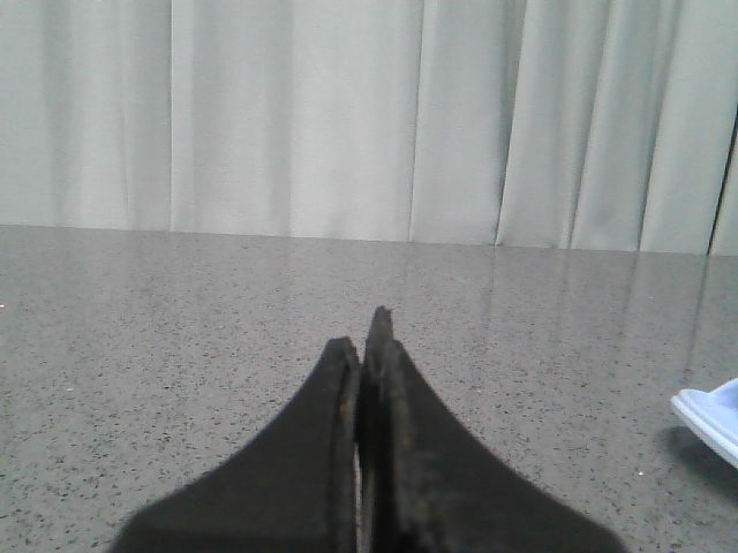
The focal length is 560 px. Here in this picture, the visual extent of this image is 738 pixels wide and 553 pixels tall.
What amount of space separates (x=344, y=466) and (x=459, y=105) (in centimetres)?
69.0

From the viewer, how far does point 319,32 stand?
697 millimetres

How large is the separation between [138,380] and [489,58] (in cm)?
55.9

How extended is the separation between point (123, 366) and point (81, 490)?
0.128 m

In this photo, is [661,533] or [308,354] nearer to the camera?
[661,533]

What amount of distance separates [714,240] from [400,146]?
44.7 cm

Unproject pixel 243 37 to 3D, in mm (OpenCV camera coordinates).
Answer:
(-154, -261, 695)

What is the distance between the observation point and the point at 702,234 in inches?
30.45

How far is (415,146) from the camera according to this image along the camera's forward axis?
2.413ft

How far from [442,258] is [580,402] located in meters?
0.345

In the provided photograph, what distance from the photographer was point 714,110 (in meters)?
0.729

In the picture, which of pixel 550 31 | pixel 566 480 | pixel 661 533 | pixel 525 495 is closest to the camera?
pixel 525 495

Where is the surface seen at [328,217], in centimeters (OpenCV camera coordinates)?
(-5.7, -4.5, 76.2)

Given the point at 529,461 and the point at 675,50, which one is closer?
the point at 529,461

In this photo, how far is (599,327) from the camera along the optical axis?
49.5cm

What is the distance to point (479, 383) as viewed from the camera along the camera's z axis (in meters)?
0.382

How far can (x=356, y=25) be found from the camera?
69.5cm

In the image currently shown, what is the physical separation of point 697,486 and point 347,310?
11.63 inches

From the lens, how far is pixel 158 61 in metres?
0.698

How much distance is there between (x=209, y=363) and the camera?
0.394 m

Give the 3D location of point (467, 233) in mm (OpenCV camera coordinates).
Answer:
(133, -24, 770)

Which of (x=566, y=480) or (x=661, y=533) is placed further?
(x=566, y=480)

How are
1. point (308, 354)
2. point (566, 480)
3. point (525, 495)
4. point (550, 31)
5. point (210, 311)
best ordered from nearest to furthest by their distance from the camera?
point (525, 495)
point (566, 480)
point (308, 354)
point (210, 311)
point (550, 31)
